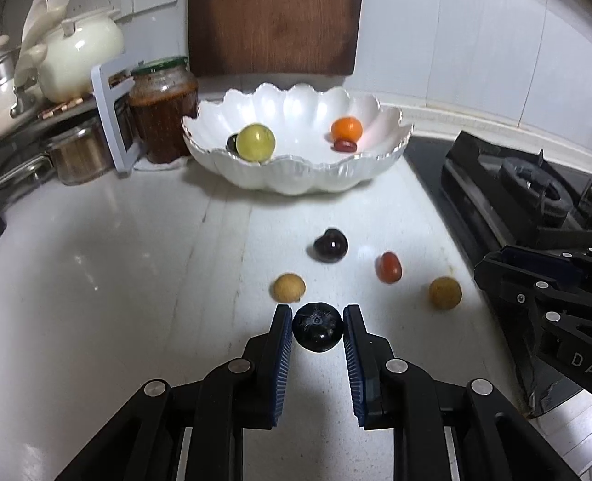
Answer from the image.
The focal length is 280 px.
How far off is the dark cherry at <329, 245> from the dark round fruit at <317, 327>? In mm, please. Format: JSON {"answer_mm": 118}
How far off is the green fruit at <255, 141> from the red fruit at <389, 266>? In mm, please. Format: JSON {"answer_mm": 208}
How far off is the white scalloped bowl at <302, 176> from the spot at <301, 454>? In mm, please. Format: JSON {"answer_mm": 212}
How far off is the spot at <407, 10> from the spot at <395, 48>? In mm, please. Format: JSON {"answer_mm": 77}
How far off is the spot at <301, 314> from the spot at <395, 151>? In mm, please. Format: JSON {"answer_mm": 203}
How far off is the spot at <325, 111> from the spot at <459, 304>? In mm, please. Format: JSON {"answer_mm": 356}
